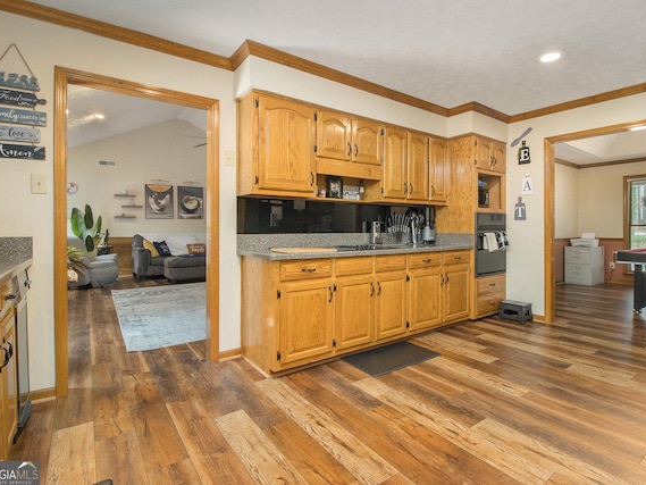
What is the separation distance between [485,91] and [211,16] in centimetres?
264

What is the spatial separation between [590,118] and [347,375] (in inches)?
144

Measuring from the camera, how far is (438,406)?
7.21 feet

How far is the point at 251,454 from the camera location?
1.75 meters

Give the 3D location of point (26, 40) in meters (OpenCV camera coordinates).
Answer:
(-1.78, -1.22, 2.26)

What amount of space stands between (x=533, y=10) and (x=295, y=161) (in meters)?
1.87

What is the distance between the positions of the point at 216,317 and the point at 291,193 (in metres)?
1.16

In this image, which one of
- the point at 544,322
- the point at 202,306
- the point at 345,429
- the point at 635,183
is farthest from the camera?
the point at 635,183

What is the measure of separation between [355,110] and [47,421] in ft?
10.3

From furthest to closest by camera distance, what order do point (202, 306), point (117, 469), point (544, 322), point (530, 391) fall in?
1. point (202, 306)
2. point (544, 322)
3. point (530, 391)
4. point (117, 469)

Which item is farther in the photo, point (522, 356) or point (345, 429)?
point (522, 356)

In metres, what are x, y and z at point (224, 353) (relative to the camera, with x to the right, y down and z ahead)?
(-0.80, 0.90, 3.01)

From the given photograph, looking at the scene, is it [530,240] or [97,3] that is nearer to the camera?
[97,3]

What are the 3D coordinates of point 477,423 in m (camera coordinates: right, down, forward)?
(0.85, 0.99, 2.00)

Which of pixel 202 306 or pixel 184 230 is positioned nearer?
pixel 202 306

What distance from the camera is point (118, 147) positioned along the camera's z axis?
792cm

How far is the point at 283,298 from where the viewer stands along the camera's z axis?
2.63 metres

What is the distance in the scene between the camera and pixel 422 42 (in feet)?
8.83

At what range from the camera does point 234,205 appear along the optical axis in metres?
3.01

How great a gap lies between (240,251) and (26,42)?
73.0 inches

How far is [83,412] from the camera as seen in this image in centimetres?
217

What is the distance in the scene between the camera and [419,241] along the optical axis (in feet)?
14.1

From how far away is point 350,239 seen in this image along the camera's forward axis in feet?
12.5
